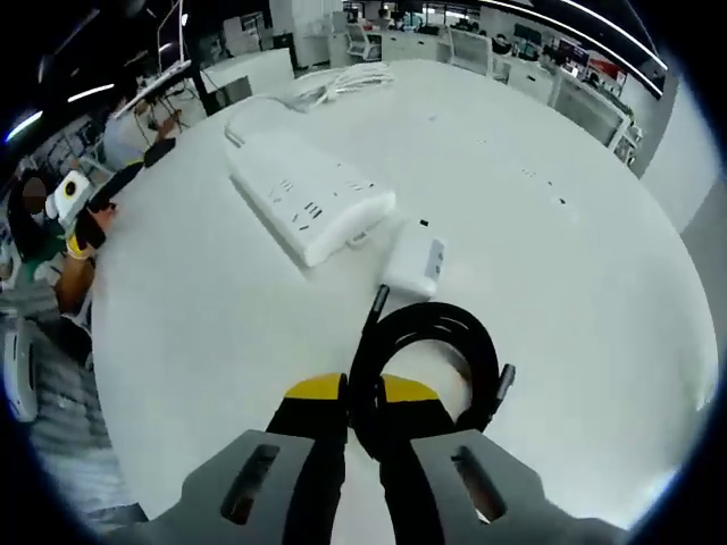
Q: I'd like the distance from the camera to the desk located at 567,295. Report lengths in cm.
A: Depth: 15.7 cm.
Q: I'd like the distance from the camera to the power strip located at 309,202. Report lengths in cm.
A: Depth: 17.9 cm.
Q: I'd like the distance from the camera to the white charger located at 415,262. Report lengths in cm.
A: Depth: 13.9 cm.
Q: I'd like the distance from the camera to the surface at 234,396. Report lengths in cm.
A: Depth: 13.7 cm.
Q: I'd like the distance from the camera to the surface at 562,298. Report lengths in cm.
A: Depth: 15.7 cm.
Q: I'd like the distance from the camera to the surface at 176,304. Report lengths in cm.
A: Depth: 17.4 cm.
